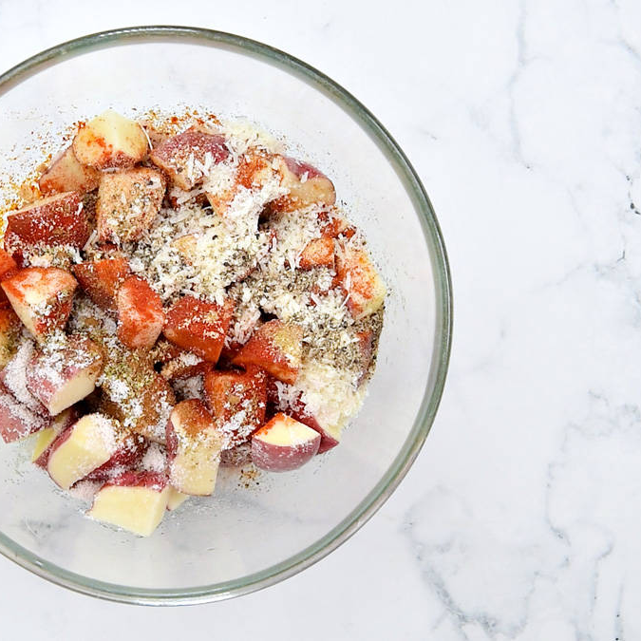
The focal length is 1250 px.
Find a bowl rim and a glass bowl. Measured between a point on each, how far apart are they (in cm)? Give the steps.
Bowl rim: at (0, 537), depth ≈ 54.4 cm
Glass bowl: at (236, 510), depth ≈ 56.9 cm
Offset in the image plane ≈ 10.5 cm
Depth offset = 56.9 - 54.4 = 2.5 cm
Straight-line distance = √(offset in the image plane² + depth offset²) = √(10.5² + 2.5²) = 10.8 cm
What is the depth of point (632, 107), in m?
0.61
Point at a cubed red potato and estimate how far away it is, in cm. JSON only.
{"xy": [194, 448], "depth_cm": 51.6}
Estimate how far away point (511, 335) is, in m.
0.61
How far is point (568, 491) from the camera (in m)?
0.62
